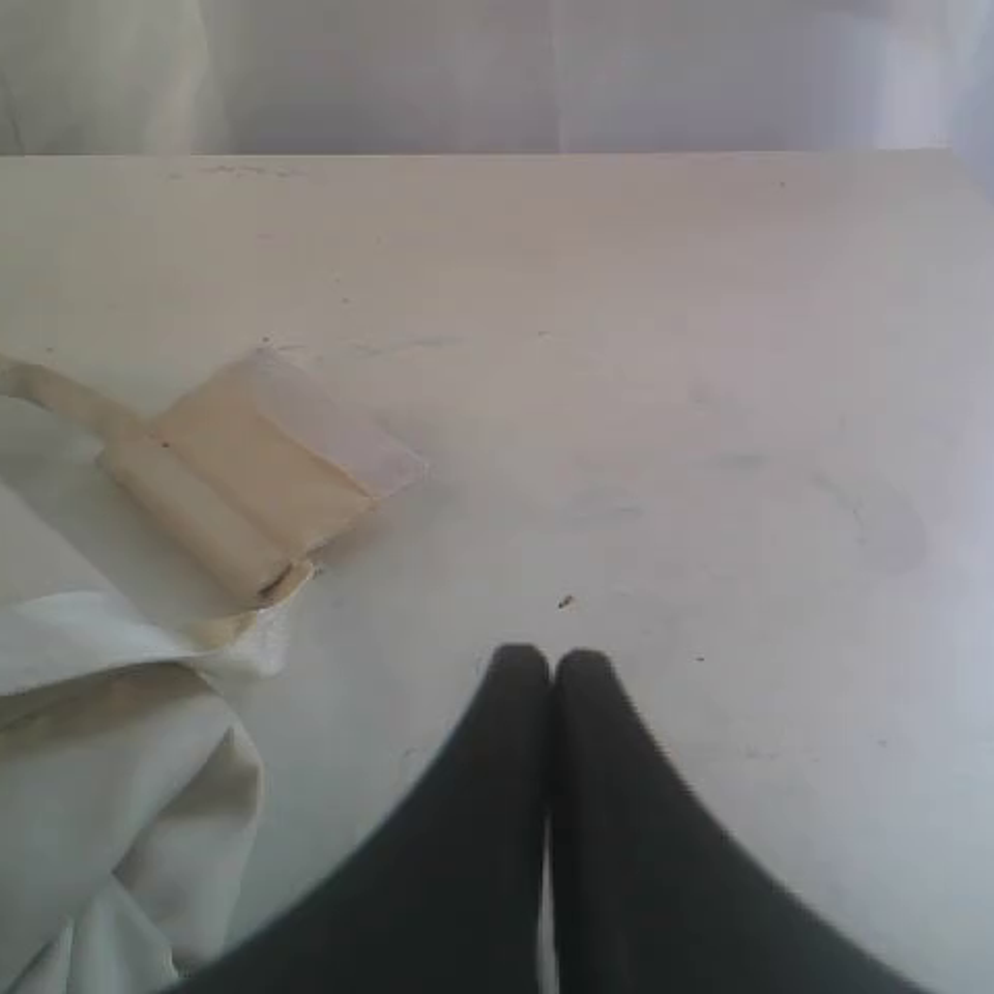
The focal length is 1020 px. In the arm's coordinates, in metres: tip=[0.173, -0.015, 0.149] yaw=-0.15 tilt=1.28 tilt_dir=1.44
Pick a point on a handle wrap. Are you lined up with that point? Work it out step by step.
Handle wrap: pixel (253, 475)
Going straight down, the gripper lands: below the image
Offset right in the image ≈ -0.116 m
Offset up in the image ≈ 0.219 m
Image right, in the arm's axes = (cos(yaw), sin(yaw)) = (cos(-0.15), sin(-0.15)) = (0.989, -0.149)
Image up, in the arm's axes = (-sin(yaw), cos(yaw)) = (0.149, 0.989)
Move = offset right × image right + offset up × image up = -0.116 × (0.989, -0.149) + 0.219 × (0.149, 0.989) = (-0.082, 0.234) m
Target = tip + move = (0.173, -0.015) + (-0.082, 0.234) = (0.091, 0.219) m
Distance to move = √((-0.082)² + 0.234²) = 0.248 m
Lined up (within 0.02 m)? 0.248 ≥ 0.02, so no
